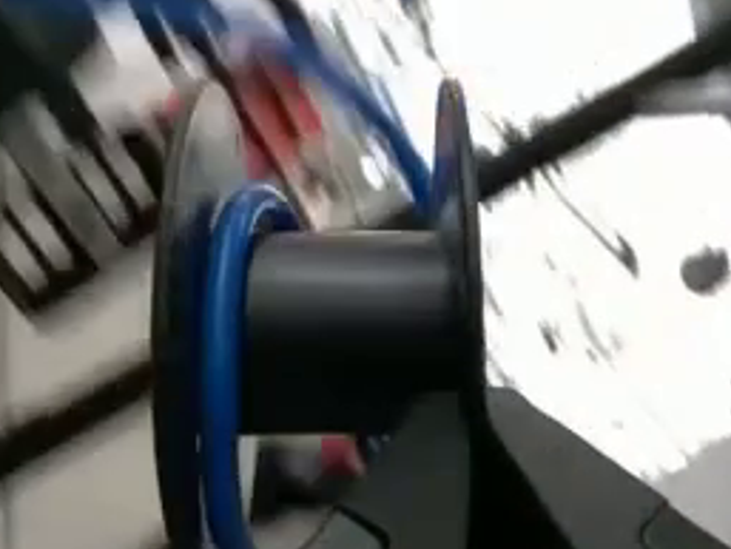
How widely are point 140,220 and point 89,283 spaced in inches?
0.92

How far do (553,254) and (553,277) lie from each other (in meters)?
0.129

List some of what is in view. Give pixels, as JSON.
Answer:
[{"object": "reel", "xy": [450, 362]}]

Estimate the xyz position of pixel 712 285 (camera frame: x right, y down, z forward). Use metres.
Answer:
(1.782, 0.059, 4.709)

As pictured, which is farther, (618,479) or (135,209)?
(135,209)

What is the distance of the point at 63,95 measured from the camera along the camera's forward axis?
22.6cm

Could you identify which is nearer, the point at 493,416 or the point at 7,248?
the point at 493,416

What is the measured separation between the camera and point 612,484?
7.6 centimetres

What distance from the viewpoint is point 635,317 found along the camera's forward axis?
16.009 ft

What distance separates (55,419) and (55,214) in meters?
0.534

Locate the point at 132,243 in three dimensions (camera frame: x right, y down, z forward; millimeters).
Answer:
(-65, -9, 258)

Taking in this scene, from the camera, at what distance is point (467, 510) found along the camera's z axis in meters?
0.074

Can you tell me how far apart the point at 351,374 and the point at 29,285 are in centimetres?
16.5

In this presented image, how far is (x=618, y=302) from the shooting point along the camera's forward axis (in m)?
4.921

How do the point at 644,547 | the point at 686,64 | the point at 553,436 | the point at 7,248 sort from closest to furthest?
the point at 644,547 < the point at 553,436 < the point at 7,248 < the point at 686,64

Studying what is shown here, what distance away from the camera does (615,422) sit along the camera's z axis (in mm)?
4679

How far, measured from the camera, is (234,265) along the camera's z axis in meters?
0.119

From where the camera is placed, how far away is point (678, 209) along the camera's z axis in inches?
190.73
